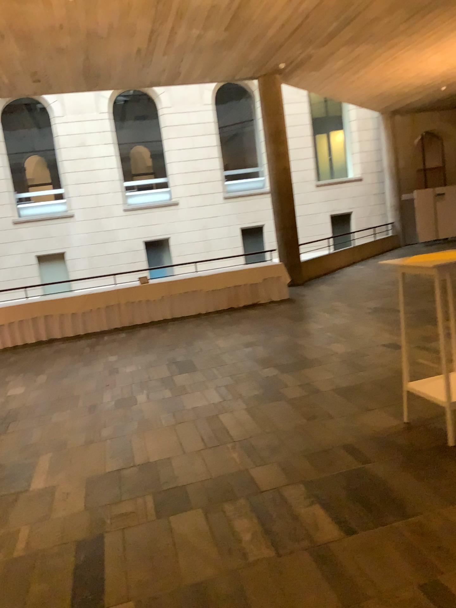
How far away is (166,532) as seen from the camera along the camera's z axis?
2.66m

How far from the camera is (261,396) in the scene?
14.8ft

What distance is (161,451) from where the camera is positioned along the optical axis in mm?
3660

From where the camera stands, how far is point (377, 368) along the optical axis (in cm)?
474

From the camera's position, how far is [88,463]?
3629 millimetres

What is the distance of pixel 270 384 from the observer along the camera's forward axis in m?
4.77

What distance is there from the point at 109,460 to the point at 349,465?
1.69 m

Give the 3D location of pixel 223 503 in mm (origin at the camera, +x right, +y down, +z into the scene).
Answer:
(-21, 1169, 2859)

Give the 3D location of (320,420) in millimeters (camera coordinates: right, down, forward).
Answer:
(707, 929, 3809)

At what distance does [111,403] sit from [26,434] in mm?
823

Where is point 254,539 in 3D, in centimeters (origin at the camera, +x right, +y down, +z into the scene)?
(14, 120, 251)

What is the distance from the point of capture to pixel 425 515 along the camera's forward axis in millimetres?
2496

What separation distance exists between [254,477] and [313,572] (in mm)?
919

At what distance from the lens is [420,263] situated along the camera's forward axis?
326cm

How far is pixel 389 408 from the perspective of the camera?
3.84 m

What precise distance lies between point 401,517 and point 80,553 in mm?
1636
